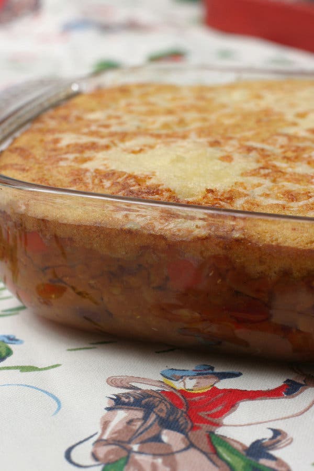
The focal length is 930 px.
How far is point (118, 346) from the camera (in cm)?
42.1
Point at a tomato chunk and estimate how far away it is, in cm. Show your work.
Pixel: (50, 291)
Opposite edges: (36, 290), (65, 291)
Span in the image = √((65 − 36)² + (291 − 290)²) = 29 px
Real span ≈ 1.3 cm
Distance from the camera = focal length × real span / span in the image = 930 × 1.3 / 29 = 41.7 cm
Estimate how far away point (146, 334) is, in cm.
40.9
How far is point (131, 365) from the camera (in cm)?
40.9
